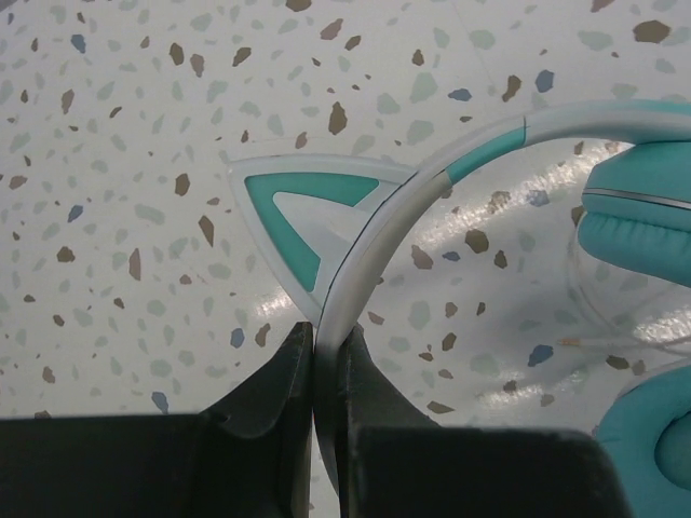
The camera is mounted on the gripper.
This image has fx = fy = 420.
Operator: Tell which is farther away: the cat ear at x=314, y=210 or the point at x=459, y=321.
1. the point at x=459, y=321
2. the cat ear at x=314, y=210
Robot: 1
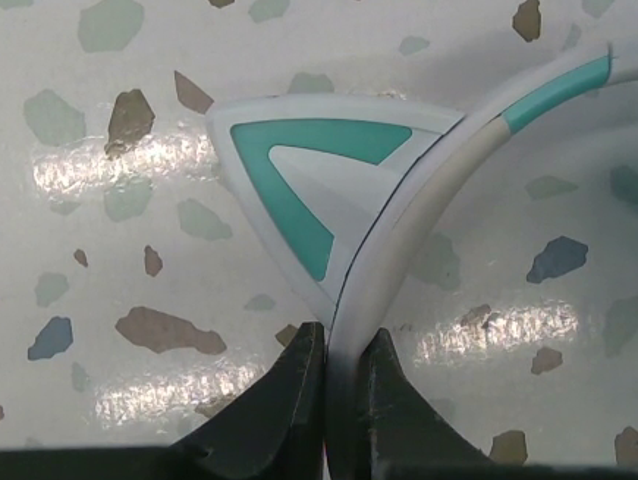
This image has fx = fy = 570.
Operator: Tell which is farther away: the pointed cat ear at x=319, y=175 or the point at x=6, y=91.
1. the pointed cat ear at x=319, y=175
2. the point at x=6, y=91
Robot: 2
